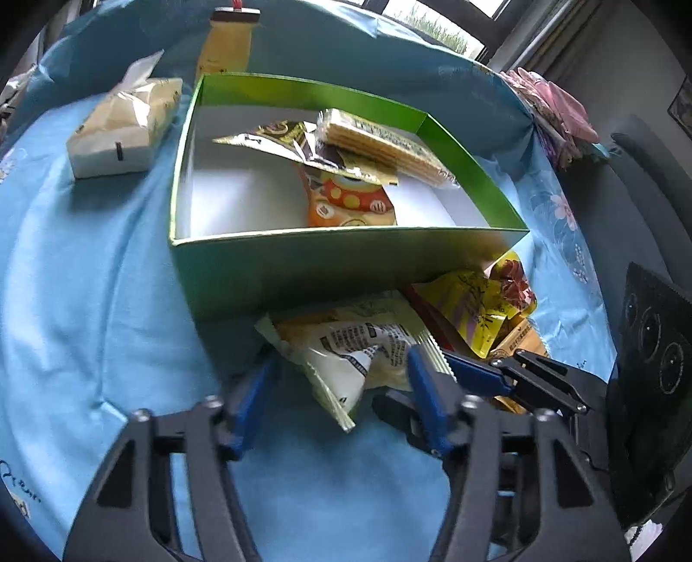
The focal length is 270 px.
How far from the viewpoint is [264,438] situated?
0.11 m

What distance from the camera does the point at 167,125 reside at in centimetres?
18.2

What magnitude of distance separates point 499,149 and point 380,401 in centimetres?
62.1

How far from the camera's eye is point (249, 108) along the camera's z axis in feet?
0.67

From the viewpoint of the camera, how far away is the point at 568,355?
0.26m

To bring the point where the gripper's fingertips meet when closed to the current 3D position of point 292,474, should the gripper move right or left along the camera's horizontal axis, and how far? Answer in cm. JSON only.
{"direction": "left", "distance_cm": 2.8}

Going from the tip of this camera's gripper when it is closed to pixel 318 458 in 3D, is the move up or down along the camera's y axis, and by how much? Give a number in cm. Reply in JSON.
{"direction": "down", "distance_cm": 5.6}

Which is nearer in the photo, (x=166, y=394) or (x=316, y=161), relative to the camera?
(x=166, y=394)

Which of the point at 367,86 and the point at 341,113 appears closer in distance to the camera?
the point at 341,113

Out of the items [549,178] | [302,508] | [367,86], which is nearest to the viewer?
[302,508]

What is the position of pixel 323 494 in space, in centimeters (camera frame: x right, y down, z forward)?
(-1.2, 10.9, 10.4)

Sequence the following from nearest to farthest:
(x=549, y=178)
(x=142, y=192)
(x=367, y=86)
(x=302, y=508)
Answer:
(x=302, y=508), (x=142, y=192), (x=367, y=86), (x=549, y=178)

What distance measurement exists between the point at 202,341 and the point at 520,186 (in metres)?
0.69

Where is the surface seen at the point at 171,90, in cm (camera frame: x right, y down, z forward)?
(-17.9, -19.6, 16.9)

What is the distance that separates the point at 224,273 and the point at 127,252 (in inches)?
3.85

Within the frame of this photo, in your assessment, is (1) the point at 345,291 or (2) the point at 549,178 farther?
(2) the point at 549,178

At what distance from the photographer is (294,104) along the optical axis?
0.22 meters

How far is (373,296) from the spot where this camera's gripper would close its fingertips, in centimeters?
6.1

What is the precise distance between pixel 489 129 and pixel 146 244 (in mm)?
651

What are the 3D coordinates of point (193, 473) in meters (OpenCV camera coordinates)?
(-0.037, 0.046, 0.043)

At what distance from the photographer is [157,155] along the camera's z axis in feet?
0.57

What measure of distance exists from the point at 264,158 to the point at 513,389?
0.887 ft

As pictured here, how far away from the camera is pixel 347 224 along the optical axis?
162mm

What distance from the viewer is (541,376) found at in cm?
12.4

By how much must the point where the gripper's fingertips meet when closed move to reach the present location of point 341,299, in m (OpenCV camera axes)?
(-0.004, -0.024, 0.043)

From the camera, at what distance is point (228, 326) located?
13.7 cm

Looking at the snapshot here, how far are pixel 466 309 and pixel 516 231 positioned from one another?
0.08 meters
